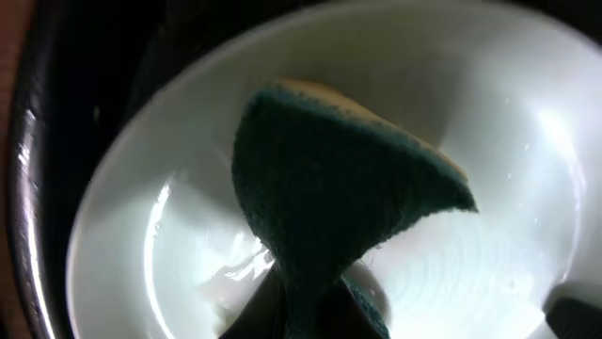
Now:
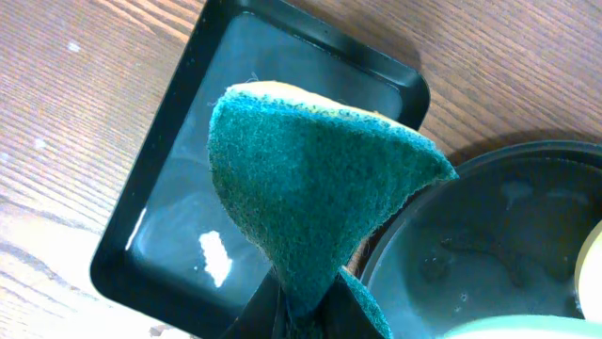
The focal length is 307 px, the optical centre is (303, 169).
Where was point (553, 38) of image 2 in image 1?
out of view
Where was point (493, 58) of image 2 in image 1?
out of view
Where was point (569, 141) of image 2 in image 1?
out of view
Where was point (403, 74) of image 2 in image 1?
out of view
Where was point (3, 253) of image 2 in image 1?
out of view
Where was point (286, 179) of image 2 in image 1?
moved
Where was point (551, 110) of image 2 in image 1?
out of view
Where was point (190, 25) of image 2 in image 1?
out of view
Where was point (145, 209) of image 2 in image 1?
out of view
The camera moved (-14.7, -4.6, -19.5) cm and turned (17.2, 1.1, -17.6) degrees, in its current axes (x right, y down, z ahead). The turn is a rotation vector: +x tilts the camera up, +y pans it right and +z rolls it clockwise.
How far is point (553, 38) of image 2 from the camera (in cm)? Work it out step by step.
Match in image 1: out of view, so can't triangulate
Depth by eye ~ 28.0 cm
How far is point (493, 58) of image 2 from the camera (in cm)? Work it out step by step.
Match in image 1: out of view, so can't triangulate
Depth by eye ~ 27.9 cm
